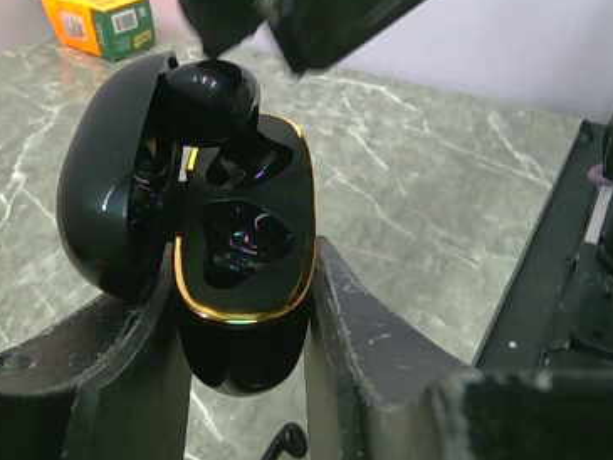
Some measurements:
From the camera, how far is point (284, 449) (inches)? Digits only. -> 14.6
Determine the distance from point (284, 449) to the black earbud at (210, 89). Answer in inches. Digits only. -> 11.8
Depth estimate for the black earbud at (210, 89), please. Answer in inches. Digits only. -> 4.2
How far is it from the charging case at (242, 266) over to point (180, 145) (inches)? Digits only. -> 0.9
